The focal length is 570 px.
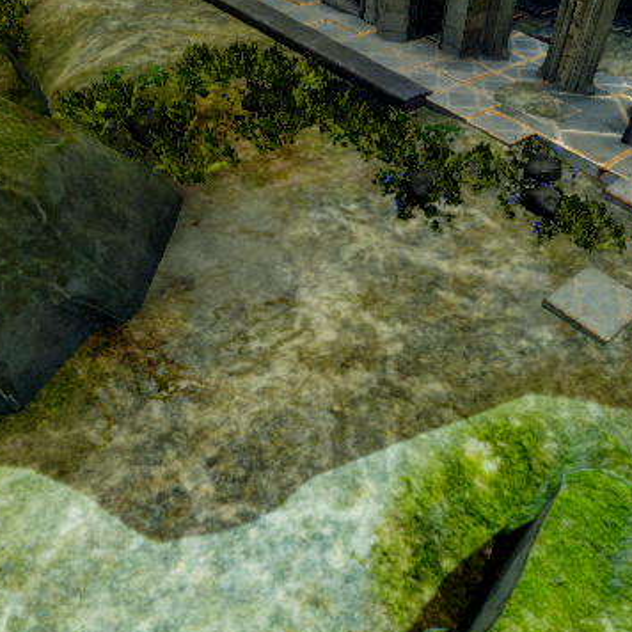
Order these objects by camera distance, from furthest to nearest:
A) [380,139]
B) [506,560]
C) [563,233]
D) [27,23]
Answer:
[27,23]
[380,139]
[563,233]
[506,560]

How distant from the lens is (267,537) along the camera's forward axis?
545 centimetres

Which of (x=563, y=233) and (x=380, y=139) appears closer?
(x=563, y=233)

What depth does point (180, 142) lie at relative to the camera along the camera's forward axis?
10.3 m

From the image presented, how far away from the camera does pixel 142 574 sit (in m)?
5.23

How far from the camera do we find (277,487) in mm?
5846

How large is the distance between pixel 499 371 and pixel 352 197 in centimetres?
415

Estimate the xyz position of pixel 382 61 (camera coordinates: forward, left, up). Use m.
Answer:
(12.73, -1.49, 5.27)

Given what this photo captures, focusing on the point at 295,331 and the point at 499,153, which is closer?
the point at 295,331

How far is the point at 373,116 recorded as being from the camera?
11.0 metres

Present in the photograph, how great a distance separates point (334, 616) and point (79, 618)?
2265 millimetres

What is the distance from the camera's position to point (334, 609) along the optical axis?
4.93 meters

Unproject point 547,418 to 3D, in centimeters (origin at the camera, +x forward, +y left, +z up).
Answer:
(638, -276, -122)

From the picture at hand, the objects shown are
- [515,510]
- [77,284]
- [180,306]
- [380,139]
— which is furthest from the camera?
[380,139]

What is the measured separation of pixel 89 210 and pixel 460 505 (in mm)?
5704

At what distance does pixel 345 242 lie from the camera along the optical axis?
889 centimetres

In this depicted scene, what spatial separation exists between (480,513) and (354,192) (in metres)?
5.89

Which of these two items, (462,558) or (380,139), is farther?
(380,139)

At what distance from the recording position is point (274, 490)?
19.1 ft

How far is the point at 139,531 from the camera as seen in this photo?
5546 millimetres

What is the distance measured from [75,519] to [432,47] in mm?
12080

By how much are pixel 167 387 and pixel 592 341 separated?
5369 mm

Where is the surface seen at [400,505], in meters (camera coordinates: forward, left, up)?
(5.67, -0.89, -1.99)
